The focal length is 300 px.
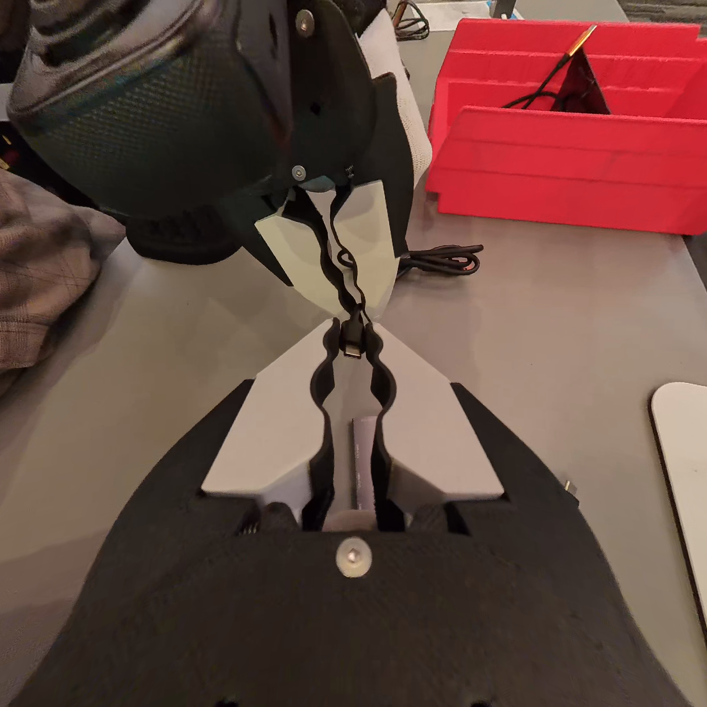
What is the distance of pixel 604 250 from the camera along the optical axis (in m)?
0.30

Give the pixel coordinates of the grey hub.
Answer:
(363, 459)

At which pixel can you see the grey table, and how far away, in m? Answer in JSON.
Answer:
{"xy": [535, 325], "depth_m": 0.257}

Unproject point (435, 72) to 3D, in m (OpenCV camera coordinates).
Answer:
(0.176, -0.603, 0.636)

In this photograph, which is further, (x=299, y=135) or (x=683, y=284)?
(x=683, y=284)

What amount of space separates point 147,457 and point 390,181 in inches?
9.17

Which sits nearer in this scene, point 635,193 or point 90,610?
point 90,610

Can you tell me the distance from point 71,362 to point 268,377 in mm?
258

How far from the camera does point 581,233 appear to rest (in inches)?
12.22

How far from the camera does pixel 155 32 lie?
3.9cm

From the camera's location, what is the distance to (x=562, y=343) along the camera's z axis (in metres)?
0.25

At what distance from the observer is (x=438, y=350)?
0.25 metres

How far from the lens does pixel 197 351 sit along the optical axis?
0.25m

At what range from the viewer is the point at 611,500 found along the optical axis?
7.52 inches

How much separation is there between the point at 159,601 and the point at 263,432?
37 millimetres

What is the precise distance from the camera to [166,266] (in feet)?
0.98

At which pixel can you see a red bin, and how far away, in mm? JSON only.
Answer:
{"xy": [573, 153], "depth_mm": 250}

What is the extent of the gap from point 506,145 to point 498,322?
15.1 cm

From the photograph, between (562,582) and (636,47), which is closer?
(562,582)

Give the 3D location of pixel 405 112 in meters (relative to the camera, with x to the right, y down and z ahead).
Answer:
(0.024, -0.110, 0.135)
